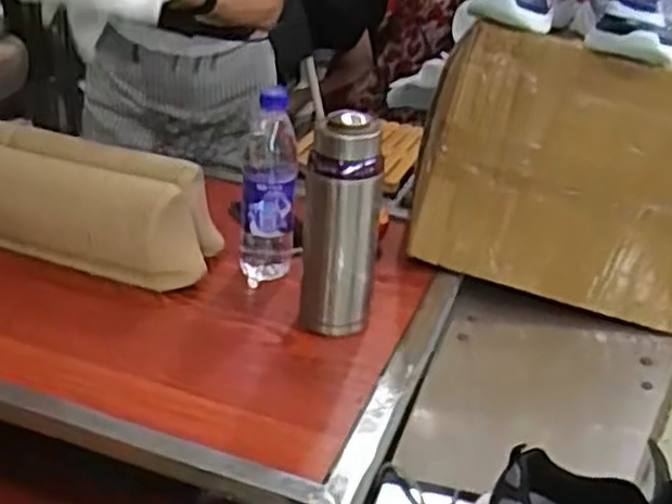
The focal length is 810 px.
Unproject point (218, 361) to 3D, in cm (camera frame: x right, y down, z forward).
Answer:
(-13.0, 12.1, 89.0)

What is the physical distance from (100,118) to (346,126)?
855 mm

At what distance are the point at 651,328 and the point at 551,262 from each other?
0.481 ft

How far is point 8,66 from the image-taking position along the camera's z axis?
1.971 m

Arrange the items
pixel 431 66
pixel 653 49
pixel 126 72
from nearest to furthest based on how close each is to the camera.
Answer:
pixel 653 49, pixel 431 66, pixel 126 72

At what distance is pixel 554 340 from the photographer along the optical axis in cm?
101.8

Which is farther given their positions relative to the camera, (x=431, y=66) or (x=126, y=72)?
(x=126, y=72)

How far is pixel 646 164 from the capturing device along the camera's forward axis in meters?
0.936

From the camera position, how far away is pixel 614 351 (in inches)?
40.35

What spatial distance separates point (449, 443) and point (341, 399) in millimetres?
174

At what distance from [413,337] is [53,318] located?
403mm

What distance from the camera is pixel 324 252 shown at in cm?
87.7

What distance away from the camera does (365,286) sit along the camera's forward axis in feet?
2.903

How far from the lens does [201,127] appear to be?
152.7 centimetres

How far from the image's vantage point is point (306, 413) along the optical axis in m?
0.795

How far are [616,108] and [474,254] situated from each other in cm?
23.4

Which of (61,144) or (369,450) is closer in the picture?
(369,450)

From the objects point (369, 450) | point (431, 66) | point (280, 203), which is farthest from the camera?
point (431, 66)

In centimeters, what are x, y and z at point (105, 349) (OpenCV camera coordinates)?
(-23.9, 10.1, 82.8)

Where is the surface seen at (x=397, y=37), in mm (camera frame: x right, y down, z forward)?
(181, -638, 2447)

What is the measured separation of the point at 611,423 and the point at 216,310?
511 mm

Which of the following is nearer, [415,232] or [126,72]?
[415,232]

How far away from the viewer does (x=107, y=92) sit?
1.458 meters
